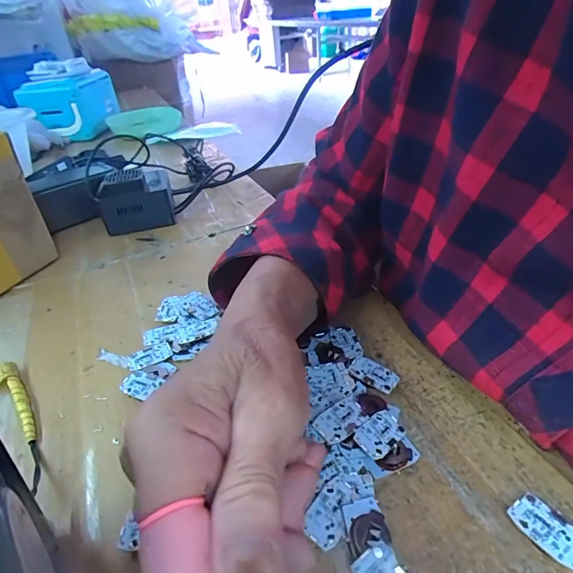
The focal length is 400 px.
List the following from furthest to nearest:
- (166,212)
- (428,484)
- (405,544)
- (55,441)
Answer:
(166,212)
(55,441)
(428,484)
(405,544)

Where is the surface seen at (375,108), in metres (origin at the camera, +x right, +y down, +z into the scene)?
(0.060, -0.120, 0.269)

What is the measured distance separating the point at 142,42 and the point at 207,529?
4.185ft

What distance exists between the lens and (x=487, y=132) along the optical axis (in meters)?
0.190

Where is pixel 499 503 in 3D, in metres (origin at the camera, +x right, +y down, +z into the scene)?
(0.102, 0.104, 0.190)

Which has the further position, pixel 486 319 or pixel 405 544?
pixel 486 319

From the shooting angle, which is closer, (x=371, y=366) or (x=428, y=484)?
(x=428, y=484)

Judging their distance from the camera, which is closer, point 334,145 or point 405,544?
point 405,544

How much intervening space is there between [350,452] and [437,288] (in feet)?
0.356

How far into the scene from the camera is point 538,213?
18.8 centimetres

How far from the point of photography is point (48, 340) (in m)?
0.310

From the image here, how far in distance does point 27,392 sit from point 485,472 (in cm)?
27.9

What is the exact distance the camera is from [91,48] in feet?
3.628

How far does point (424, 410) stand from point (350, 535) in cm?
8.8

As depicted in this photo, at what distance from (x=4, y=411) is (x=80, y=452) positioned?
0.223 feet

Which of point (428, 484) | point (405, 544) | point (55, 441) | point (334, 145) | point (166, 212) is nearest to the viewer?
point (405, 544)

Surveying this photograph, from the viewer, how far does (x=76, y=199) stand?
454mm

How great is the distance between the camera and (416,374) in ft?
0.841

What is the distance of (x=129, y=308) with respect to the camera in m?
0.335

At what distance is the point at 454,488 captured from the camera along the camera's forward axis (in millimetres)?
197

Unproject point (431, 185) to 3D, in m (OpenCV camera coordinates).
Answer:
(0.090, -0.063, 0.247)

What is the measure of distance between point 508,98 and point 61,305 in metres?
0.356

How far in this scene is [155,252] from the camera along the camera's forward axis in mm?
407
